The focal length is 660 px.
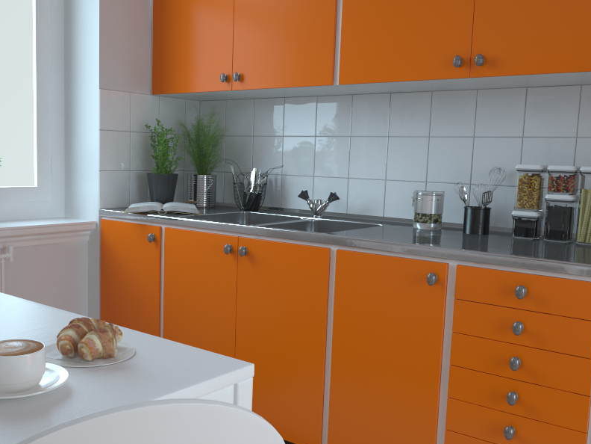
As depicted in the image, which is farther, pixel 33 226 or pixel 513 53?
pixel 33 226

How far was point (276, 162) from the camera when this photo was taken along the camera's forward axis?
128 inches

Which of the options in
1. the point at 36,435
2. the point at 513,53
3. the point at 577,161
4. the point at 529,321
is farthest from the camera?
the point at 577,161

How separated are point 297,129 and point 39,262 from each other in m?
1.34

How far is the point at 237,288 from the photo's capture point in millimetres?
2567

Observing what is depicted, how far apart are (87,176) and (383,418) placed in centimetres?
175

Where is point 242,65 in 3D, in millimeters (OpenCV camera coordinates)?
(-234, -681, 2889)

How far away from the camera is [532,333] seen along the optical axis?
194 cm

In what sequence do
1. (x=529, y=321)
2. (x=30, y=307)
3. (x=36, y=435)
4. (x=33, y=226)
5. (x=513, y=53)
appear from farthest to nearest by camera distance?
(x=33, y=226)
(x=513, y=53)
(x=529, y=321)
(x=30, y=307)
(x=36, y=435)

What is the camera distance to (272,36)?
9.14 ft

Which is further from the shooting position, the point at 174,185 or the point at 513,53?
the point at 174,185

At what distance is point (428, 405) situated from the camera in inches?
84.1

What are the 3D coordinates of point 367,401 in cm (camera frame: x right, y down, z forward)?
(24, 61, 226)

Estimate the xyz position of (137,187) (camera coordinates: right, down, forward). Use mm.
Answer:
(-776, -171, 3210)

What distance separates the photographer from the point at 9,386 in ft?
2.98

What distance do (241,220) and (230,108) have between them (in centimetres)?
64

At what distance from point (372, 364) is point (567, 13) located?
1269 millimetres

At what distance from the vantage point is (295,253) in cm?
240

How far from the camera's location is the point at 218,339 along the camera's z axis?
2643 millimetres

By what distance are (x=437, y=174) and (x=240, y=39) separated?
3.35 feet

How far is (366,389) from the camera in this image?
2264 millimetres

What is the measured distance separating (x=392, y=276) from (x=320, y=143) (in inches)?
42.9

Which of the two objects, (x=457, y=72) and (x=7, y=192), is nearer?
(x=457, y=72)
